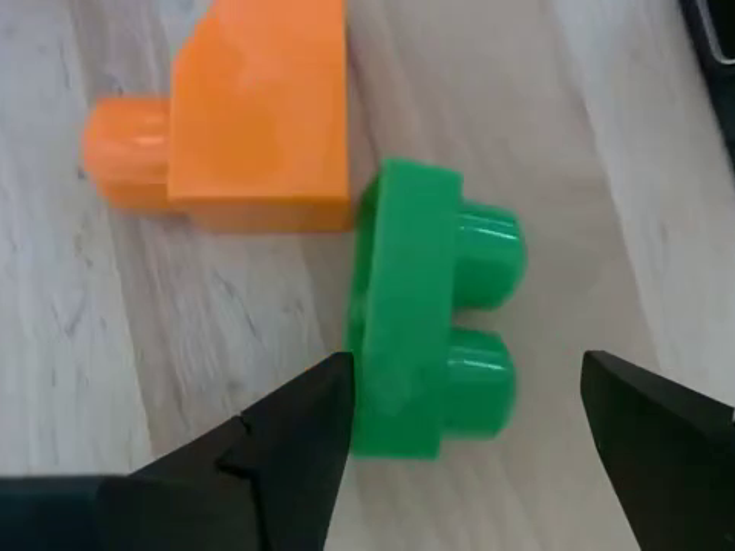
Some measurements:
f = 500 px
**Question:** Compared with the point at [380, 400], is the point at [241, 397] farther from the camera? Return JSON.
**Answer:** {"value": true}

**Question:** I'm wondering how far the orange brick near [256, 114] is from the green brick near [423, 331]. In centimeters, please. Return JSON.
**Answer:** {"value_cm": 5.9}

**Question:** Looking at this photo, what's the depth of the orange brick near [256, 114], in centimeters? Return JSON.
**Answer:** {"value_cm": 10.9}

**Question:** Estimate how far from the lens the green brick near [423, 331] is. In centimeters, please. Return JSON.
**Answer:** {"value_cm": 10.4}

**Question:** By how much does the camera's distance to the point at [668, 267] exceed its distance to the point at [662, 504], in centimeters? Return JSON.
**Answer:** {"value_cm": 6.8}

